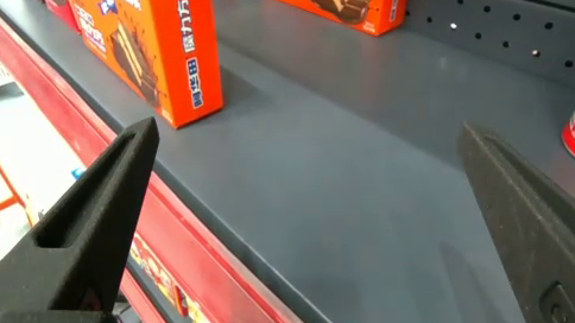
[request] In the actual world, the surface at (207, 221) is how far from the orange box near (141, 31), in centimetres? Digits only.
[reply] 13.3
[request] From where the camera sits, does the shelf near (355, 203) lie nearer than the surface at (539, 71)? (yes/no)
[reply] yes
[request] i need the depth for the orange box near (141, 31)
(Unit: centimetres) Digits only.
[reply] 25.2
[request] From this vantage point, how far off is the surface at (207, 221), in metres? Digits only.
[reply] 0.226
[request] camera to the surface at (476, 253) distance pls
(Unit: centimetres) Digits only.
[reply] 21.9
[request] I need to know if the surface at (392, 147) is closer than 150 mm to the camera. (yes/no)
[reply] no
